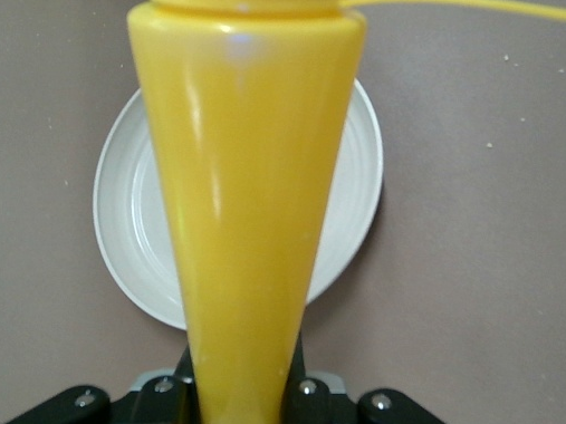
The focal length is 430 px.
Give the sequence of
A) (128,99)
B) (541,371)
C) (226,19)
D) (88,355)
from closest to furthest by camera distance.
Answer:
1. (226,19)
2. (541,371)
3. (88,355)
4. (128,99)

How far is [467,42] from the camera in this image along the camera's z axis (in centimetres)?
27.2

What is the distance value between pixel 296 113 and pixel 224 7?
19mm

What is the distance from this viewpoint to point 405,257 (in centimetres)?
24.8

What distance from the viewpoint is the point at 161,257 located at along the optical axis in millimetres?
287

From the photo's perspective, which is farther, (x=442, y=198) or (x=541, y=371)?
(x=442, y=198)

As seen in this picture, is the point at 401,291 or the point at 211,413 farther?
the point at 401,291

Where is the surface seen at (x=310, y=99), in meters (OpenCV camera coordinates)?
(0.004, -0.018, 0.069)

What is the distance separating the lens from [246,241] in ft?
0.27

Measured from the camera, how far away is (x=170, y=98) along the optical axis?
68 mm

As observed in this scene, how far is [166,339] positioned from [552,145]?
25.8 cm

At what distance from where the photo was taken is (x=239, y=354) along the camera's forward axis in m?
0.10

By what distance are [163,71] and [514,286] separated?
0.22 meters

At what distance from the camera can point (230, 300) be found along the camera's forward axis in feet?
0.30

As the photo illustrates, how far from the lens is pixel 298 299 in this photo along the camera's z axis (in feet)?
0.33

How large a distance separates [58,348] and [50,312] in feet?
0.09

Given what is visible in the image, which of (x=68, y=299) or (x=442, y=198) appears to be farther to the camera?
(x=68, y=299)

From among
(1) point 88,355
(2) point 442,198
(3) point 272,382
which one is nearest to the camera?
(3) point 272,382

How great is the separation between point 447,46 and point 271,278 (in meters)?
0.25

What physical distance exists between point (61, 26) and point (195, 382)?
400 millimetres

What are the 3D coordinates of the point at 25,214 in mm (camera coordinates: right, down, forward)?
(-210, 2, 346)

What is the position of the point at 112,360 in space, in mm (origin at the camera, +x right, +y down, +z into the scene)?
(-114, 99, 287)

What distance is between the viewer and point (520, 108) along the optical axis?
251 millimetres
